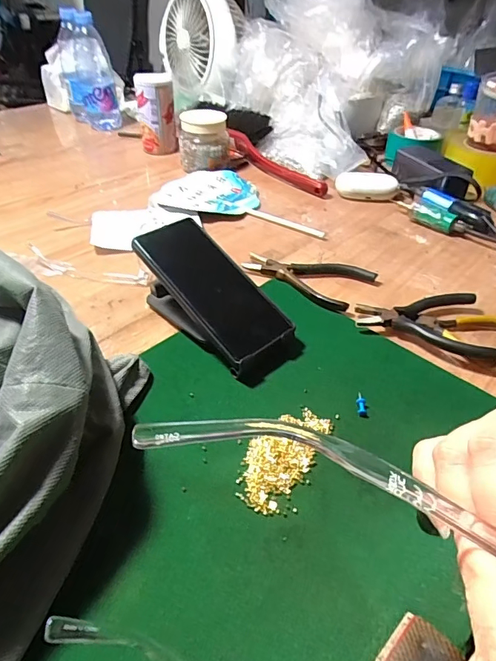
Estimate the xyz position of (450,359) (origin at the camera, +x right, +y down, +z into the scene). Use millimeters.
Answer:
(188, 27, 404)

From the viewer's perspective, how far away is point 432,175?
2.071 ft

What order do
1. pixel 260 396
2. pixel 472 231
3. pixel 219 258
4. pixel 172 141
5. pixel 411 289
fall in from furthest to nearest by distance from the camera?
1. pixel 172 141
2. pixel 472 231
3. pixel 411 289
4. pixel 219 258
5. pixel 260 396

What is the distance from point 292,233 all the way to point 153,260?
0.771ft

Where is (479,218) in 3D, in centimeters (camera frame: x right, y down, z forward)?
(30.1, -14.5, 56.7)

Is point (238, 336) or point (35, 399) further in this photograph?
point (238, 336)

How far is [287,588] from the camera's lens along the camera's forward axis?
255 millimetres

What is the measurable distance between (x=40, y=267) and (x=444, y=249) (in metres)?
0.50

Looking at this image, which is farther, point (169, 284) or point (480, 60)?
point (480, 60)

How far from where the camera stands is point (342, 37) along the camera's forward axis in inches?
31.45

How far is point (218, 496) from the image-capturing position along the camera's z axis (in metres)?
0.30

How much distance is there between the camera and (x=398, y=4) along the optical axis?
0.88m

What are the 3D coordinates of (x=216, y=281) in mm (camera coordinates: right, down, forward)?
(-30, -46, 404)

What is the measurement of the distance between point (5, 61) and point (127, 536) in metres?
2.58

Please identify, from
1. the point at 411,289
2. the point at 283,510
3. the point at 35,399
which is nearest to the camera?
the point at 35,399

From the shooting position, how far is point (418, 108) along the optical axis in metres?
0.81

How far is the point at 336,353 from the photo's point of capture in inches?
16.04

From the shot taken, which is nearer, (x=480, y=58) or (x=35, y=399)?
(x=35, y=399)

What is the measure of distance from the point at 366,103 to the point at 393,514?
756 millimetres

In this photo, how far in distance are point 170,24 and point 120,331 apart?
2.868 feet

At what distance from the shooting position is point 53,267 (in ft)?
1.65

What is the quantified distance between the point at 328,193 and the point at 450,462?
1.922 feet

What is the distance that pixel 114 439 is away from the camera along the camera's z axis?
28.9 centimetres
